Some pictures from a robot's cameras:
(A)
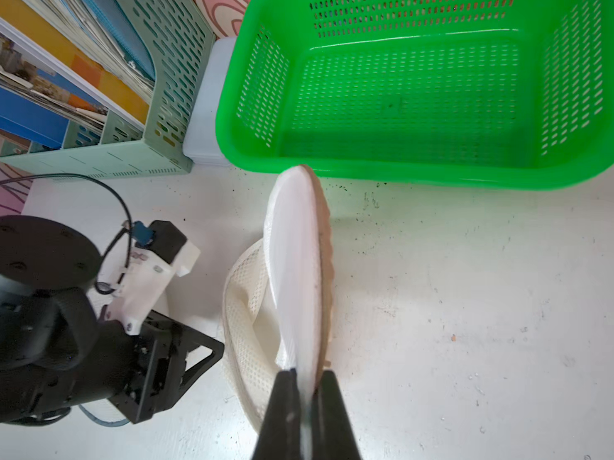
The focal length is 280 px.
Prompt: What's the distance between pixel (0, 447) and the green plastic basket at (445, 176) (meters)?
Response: 0.715

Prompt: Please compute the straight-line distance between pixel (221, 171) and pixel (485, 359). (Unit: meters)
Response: 0.405

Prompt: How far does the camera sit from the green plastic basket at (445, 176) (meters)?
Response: 0.237

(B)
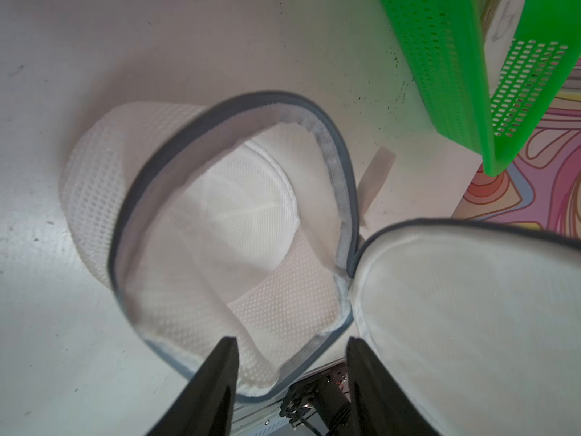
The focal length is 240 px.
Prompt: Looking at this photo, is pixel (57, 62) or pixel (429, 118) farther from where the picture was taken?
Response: pixel (429, 118)

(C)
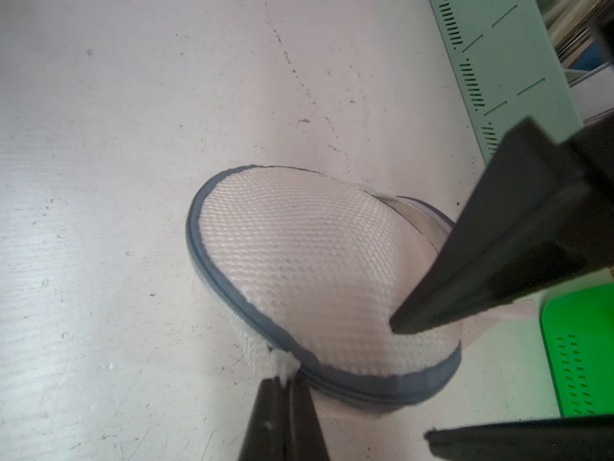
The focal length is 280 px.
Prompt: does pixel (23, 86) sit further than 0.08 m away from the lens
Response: Yep

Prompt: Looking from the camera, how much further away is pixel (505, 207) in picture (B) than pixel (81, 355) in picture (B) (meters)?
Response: 0.391

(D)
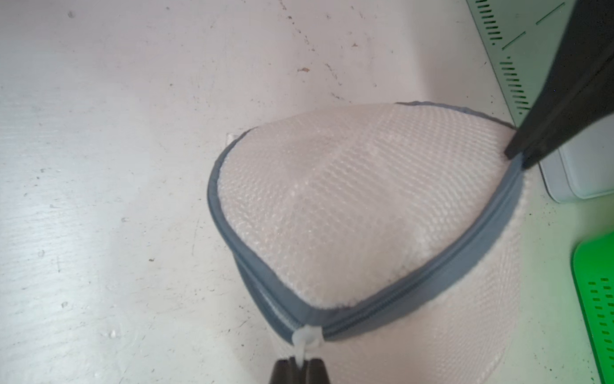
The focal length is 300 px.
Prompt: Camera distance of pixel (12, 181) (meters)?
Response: 0.167

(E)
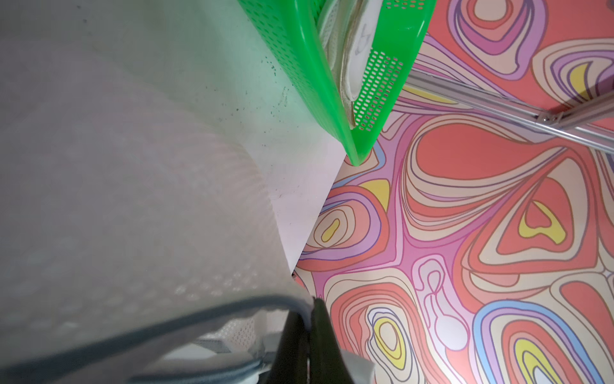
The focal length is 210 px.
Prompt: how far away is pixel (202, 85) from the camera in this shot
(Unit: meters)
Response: 0.169

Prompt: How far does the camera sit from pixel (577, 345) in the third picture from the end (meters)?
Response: 0.301

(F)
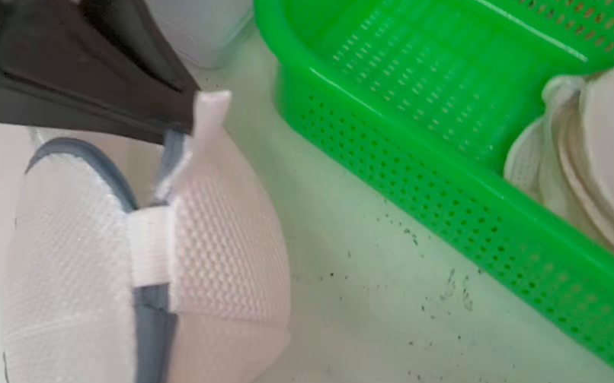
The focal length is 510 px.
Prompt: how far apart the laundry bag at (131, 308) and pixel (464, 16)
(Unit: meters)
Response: 0.410

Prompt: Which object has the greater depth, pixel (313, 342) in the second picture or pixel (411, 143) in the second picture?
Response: pixel (411, 143) in the second picture

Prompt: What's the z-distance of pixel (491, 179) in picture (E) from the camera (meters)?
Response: 0.588

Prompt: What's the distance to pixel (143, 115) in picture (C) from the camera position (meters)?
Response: 0.191

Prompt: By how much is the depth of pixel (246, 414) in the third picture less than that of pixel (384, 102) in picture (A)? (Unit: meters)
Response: 0.196

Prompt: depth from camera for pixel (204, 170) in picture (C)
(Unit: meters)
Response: 0.202

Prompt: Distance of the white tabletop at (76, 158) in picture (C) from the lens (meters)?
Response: 0.167

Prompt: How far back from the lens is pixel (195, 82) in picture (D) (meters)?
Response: 0.218

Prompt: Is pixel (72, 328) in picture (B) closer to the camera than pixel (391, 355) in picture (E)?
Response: Yep

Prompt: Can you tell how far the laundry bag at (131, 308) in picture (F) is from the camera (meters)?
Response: 0.155

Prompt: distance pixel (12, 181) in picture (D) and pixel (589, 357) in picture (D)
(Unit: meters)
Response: 0.501

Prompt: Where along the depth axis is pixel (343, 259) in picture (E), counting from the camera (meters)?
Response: 0.734

